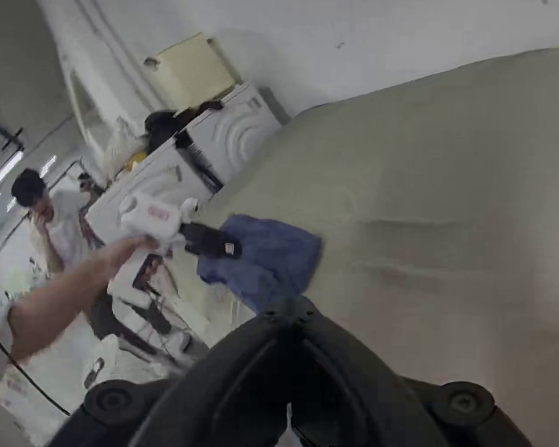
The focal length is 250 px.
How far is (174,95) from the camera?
1416mm

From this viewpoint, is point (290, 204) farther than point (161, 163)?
No

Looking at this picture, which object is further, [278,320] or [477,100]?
[477,100]

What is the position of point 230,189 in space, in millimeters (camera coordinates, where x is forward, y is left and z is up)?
(1069, 212, 143)

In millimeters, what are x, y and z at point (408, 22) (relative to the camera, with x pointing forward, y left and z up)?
(723, -534, 817)

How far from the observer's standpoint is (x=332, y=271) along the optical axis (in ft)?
1.38

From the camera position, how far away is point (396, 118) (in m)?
0.67

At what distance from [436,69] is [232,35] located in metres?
1.25

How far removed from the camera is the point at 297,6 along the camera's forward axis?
3.100 ft

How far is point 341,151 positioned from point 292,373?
708 mm

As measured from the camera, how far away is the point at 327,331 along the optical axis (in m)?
0.08

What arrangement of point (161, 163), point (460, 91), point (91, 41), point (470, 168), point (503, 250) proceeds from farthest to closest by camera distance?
point (91, 41), point (161, 163), point (460, 91), point (470, 168), point (503, 250)

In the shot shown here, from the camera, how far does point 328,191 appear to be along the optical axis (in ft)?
1.96

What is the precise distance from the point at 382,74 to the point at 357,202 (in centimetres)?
89.0

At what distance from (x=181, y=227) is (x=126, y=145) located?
1044 mm

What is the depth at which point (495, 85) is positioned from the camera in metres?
0.47

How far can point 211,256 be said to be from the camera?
470 mm

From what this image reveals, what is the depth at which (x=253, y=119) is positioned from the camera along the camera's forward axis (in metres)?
1.40

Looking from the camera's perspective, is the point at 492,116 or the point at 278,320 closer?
the point at 278,320

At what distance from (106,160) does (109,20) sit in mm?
1511

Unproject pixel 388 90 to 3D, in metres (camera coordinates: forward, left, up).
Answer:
(0.913, -0.470, 0.562)

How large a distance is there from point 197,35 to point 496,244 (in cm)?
183.6

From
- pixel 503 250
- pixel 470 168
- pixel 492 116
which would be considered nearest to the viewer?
pixel 503 250
